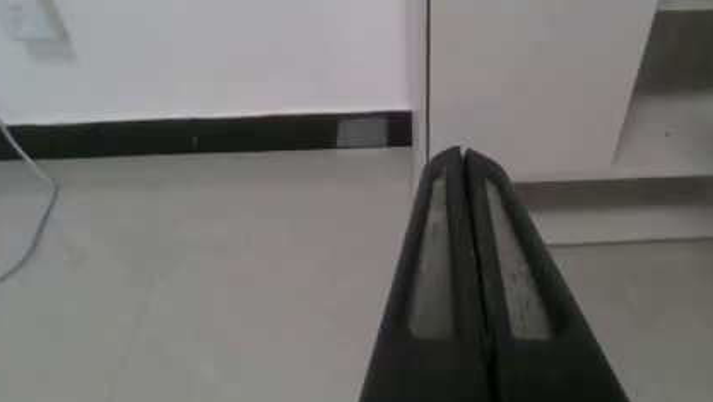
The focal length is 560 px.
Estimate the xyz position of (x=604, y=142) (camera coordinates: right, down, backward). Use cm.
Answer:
(30.0, -7.1, -65.8)

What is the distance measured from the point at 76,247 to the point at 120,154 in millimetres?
198

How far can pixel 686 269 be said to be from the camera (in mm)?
750

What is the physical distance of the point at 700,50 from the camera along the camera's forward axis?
82.5cm

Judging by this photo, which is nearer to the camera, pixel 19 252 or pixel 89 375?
pixel 89 375

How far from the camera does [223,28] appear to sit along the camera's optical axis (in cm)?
85.2

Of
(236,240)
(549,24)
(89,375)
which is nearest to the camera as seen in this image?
(549,24)

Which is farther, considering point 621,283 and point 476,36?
point 621,283

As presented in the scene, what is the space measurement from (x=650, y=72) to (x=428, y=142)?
1.388 ft

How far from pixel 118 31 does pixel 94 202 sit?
10.38 inches

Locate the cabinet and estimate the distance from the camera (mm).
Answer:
[558,16], 552 mm

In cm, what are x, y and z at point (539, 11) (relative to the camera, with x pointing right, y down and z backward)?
(18.3, -19.1, -54.8)

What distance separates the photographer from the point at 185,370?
698mm

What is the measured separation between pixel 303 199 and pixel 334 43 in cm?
24.3

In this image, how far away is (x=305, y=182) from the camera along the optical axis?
3.027 feet

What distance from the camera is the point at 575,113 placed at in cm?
63.1

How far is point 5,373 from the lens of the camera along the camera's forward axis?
716mm

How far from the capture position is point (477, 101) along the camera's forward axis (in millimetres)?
621
